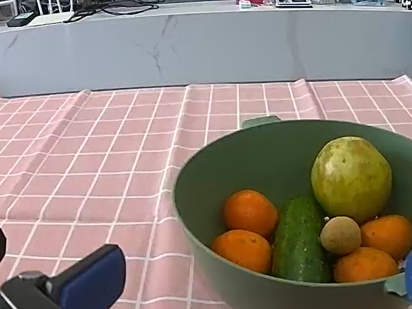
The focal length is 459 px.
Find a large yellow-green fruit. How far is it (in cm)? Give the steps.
Location: (351, 179)
Edges: (312, 167), (391, 188)
Span in pixels = √((391 - 312)² + (188 - 167)²) = 82 px
Real span ≈ 6.2 cm
Depth = focal length · real span / span in pixels = 459 · 6.2 / 82 = 34.7 cm
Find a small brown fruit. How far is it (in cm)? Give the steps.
Location: (340, 235)
Edges: (321, 245), (359, 226)
Span in pixels = √((359 - 321)² + (245 - 226)²) = 42 px
Real span ≈ 2.8 cm
Depth = focal length · real span / span in pixels = 459 · 2.8 / 42 = 30.6 cm
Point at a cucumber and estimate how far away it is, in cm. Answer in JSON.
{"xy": [300, 240], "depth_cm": 30.2}
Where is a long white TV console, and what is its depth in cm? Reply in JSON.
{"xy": [152, 48], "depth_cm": 178.6}
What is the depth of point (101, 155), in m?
0.504
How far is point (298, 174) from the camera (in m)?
0.387
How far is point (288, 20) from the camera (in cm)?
176.9
